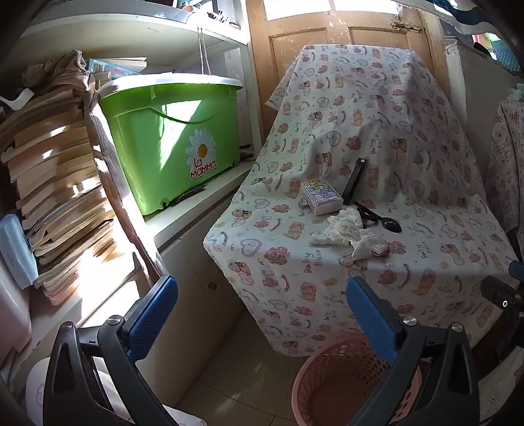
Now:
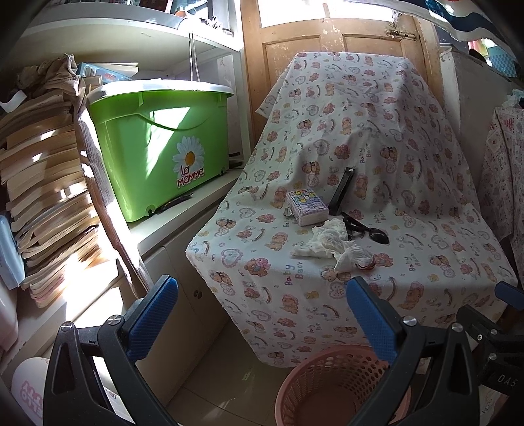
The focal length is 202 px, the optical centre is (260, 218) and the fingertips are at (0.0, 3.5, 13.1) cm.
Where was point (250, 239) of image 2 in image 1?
[267, 228]
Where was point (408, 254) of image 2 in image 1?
[420, 242]
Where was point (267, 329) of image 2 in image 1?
[283, 318]
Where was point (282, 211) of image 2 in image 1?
[297, 201]
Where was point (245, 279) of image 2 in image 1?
[265, 268]
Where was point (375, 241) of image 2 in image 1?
[388, 230]
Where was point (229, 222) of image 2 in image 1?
[245, 212]
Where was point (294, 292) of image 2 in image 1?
[313, 279]
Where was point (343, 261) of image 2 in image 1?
[360, 249]
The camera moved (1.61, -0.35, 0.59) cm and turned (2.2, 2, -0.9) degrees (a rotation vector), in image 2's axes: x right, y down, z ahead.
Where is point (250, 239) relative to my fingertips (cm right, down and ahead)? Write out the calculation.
Same point in image 1: (267, 228)
Lens distortion: small
Without the rotation = (267, 228) rotated by (-2.2, -2, 0.9) degrees = (260, 236)
Shift in x = 260 - 250 = 10 px
Pixels from centre = 260 - 260 = 0 px
Depth = (focal length * move right - pixels from centre * move ahead) / shift = (202 * 1.61 - 0 * 0.59) / 10 = (325.22 - 0) / 10 = 325.22 / 10 = 32.5 cm
Right of the camera = (x - centre x) * depth / focal length = (250 - 260) * 32.5 / 202 = -1.6 cm
Down from the camera = (y - centre y) * depth / focal length = (239 - 218) * 32.5 / 202 = 3.4 cm
From the fingertips = (right, down, depth) - fingertips = (-1.6, 3.4, 32.5) - (0.0, 3.5, 13.1) = (-1.6, -0.1, 19.4) cm
Between the fingers? no
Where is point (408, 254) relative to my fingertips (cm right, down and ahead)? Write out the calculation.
Same point in image 1: (420, 242)
Lens distortion: too large to triangulate
Estimated depth ≈ 23.1 cm
Right of the camera ≈ 21.3 cm
Down from the camera ≈ 5.1 cm
From the fingertips = (right, down, depth) - fingertips = (21.3, 5.1, 23.1) - (0.0, 3.5, 13.1) = (21.3, 1.6, 10.0) cm
Between the fingers? no
